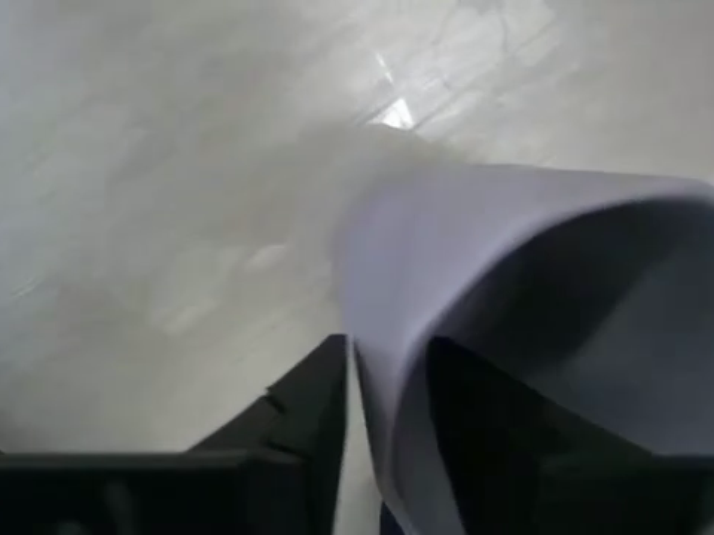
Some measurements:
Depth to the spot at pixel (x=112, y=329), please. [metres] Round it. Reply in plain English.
The z-distance from the camera to the spot at pixel (x=112, y=329) is 0.16 m.

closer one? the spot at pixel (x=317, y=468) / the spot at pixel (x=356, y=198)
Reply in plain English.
The spot at pixel (x=317, y=468) and the spot at pixel (x=356, y=198) differ in depth, and the closer of them is the spot at pixel (x=317, y=468).

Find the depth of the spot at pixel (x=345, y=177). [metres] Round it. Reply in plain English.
In camera coordinates, the spot at pixel (x=345, y=177) has a depth of 0.16 m.

